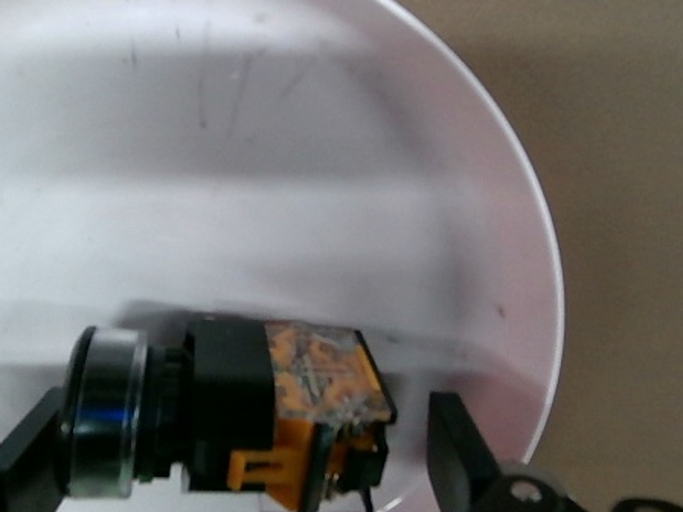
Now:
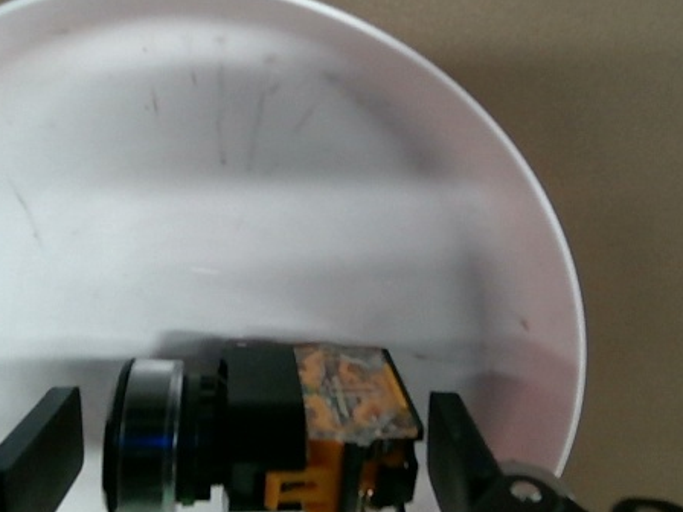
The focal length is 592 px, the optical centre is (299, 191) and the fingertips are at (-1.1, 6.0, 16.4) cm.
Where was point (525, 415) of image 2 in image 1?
[495, 404]
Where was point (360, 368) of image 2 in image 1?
[332, 347]
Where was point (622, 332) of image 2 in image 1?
[597, 329]
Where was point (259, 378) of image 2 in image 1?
[227, 353]
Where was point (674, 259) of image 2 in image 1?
[654, 256]
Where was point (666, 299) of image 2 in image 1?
[643, 296]
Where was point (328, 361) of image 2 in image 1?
[299, 340]
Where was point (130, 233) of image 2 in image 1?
[98, 195]
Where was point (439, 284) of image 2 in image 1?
[420, 272]
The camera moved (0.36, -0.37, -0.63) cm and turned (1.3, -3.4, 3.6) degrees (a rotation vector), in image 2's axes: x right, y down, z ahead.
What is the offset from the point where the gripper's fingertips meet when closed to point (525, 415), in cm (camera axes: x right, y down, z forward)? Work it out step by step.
In image 1: (495, 404)
Lens distortion: small
Corrected for the turn = (495, 404) rotated by (-1.3, 3.4, -3.6) degrees = (551, 410)
Parallax in x = 551 - 525 = 26 px
Pixels from centre = 551 - 299 = 252 px
Depth = (focal length × move right - pixels from centre × move ahead) / parallax = (592 × 0.36 - 252 × (-0.63)) / 26 = (213.12 - (-158.76)) / 26 = 371.88 / 26 = 14.3 cm
Right of the camera = (x - centre x) × depth / focal length = (525 - 299) × 14.3 / 592 = 5.5 cm
Down from the camera = (y - centre y) × depth / focal length = (415 - 191) × 14.3 / 592 = 5.4 cm
Offset = (right, down, depth) - fingertips = (5.5, 5.4, 14.3) - (-1.1, 6.0, 16.4) = (6.6, -0.6, -2.1) cm
Between the fingers? no
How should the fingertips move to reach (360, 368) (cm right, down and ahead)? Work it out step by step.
In image 1: (332, 347)
Lens distortion: small
Corrected for the turn = (332, 347) rotated by (-1.3, 3.4, -3.6) degrees = (378, 359)
Parallax in x = 378 - 360 = 18 px
Pixels from centre = 378 - 299 = 79 px
Depth = (focal length × move right - pixels from centre × move ahead) / parallax = (592 × 0.36 - 79 × (-0.63)) / 18 = (213.12 - (-49.77)) / 18 = 262.89 / 18 = 14.6 cm
Right of the camera = (x - centre x) × depth / focal length = (360 - 299) × 14.6 / 592 = 1.5 cm
Down from the camera = (y - centre y) × depth / focal length = (368 - 191) × 14.6 / 592 = 4.4 cm
Offset = (right, down, depth) - fingertips = (1.5, 4.4, 14.6) - (-1.1, 6.0, 16.4) = (2.6, -1.6, -1.8) cm
Between the fingers? maybe
